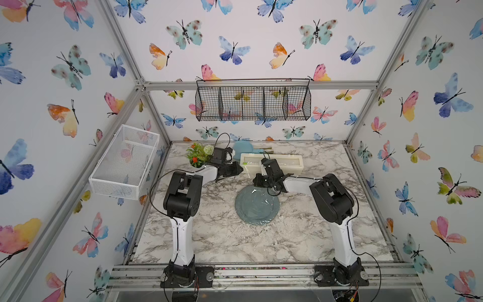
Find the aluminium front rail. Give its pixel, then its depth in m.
(117, 276), 0.765 m
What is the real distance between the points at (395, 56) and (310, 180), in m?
0.71
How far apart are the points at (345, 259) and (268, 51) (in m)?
0.88
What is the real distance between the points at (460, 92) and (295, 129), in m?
0.72
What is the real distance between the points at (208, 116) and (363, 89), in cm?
82.0
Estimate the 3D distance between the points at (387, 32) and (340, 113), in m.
0.41
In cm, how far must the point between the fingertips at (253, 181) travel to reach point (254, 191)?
7.2
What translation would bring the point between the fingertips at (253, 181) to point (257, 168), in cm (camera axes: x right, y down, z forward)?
2.3, -6.8, -0.9
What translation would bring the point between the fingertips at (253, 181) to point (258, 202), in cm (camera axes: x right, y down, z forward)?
2.7, 9.6, -8.8
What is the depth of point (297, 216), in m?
0.92
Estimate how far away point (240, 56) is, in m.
0.87
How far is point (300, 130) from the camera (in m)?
1.21
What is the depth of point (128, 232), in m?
0.89
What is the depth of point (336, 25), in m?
0.77
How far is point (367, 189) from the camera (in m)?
1.06
